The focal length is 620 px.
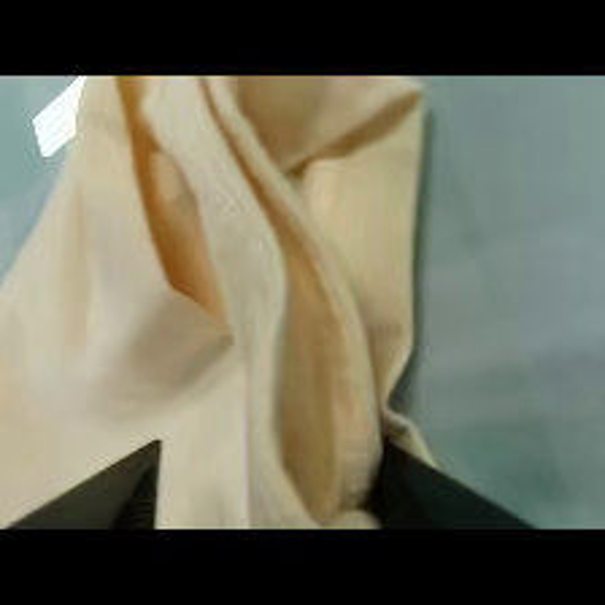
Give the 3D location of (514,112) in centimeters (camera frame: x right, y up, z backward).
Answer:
(5.2, 4.6, -12.8)

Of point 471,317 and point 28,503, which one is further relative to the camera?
point 28,503

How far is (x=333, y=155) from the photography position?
15.4 centimetres

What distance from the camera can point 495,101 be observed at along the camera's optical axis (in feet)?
0.43

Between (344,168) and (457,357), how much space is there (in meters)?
0.05

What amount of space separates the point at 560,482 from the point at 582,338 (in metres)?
0.03

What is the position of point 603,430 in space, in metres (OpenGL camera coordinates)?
(0.071, -0.020, -0.129)

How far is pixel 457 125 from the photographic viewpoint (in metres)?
0.14

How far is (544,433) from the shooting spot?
0.14 metres

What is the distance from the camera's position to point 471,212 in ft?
0.46

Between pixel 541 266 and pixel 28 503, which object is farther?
pixel 28 503

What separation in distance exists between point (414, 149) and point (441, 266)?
0.03m

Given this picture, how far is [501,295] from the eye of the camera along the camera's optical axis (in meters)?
0.14

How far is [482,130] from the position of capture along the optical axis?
13.2 cm

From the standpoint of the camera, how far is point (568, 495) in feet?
0.44

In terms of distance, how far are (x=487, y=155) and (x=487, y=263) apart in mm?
24

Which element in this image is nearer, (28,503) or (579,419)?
(579,419)

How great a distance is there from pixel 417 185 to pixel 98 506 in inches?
4.21

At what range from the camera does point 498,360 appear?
142mm

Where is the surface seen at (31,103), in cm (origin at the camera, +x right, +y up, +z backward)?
(-8.4, 8.4, -22.6)
